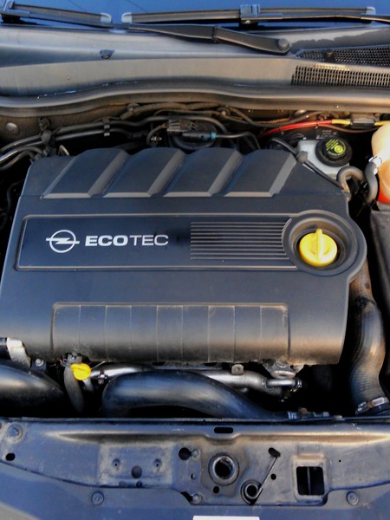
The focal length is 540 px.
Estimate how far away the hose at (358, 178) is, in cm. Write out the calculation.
Opposite edges: (369, 161), (369, 203)
Physical size ~ 8.0 cm
Apparent size = 203 - 161 = 42 px
Depth = focal length * physical size / apparent size = 540 * 8.0 / 42 = 102.9 cm
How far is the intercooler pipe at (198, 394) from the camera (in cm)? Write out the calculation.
Opposite edges: (101, 408), (273, 413)
Physical size ~ 29.0 cm
Apparent size = sqrt((273 - 101)**2 + (413 - 408)**2) = 172 px
Depth = focal length * physical size / apparent size = 540 * 29.0 / 172 = 91.0 cm
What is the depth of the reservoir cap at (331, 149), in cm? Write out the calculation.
Opposite edges: (316, 151), (351, 151)
Physical size ~ 6.8 cm
Apparent size = 351 - 316 = 35 px
Depth = focal length * physical size / apparent size = 540 * 6.8 / 35 = 104.9 cm
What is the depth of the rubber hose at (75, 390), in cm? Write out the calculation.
Opposite edges: (65, 366), (82, 413)
Physical size ~ 8.7 cm
Apparent size = sqrt((82 - 65)**2 + (413 - 366)**2) = 50 px
Depth = focal length * physical size / apparent size = 540 * 8.7 / 50 = 94.0 cm
